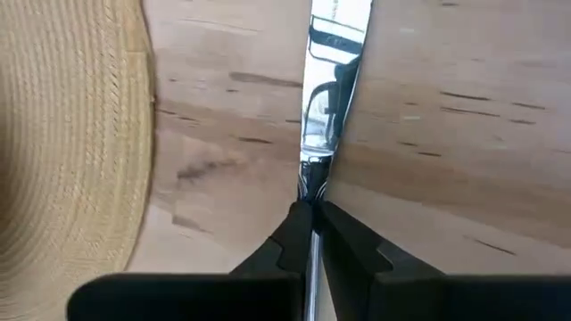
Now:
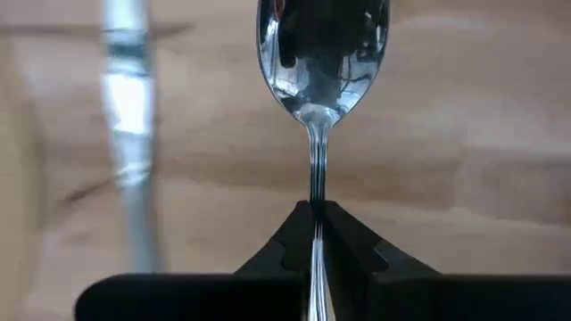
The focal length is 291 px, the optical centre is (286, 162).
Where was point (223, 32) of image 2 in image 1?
out of view
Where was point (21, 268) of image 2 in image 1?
[95, 261]
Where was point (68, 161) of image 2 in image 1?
[156, 142]
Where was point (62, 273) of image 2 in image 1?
hidden
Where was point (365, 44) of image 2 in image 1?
moved
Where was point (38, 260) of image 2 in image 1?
[113, 256]
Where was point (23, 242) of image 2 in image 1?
[99, 232]
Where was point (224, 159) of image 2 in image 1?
[377, 173]
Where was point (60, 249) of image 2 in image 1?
[136, 249]
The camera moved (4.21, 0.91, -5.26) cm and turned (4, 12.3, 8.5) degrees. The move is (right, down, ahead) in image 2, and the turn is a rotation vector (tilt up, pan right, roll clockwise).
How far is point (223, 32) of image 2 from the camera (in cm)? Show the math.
Match in image 1: out of view, so can't triangulate
Depth by eye ≈ 14.0 cm
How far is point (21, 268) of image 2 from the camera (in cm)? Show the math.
Match in image 1: (95, 261)
Lens distortion: small
Without the rotation = (95, 261) rotated by (-4, -12.3, -8.5) degrees = (4, 345)
Parallax in y = 345 - 268 = 77 px
Pixels from centre = 345 - 162 = 183 px
Depth = (focal length × move down - pixels from centre × move ahead) / parallax = (291 × 0.91 - 183 × (-5.26)) / 77 = (264.81 - (-962.58)) / 77 = 1227.39 / 77 = 15.9 cm
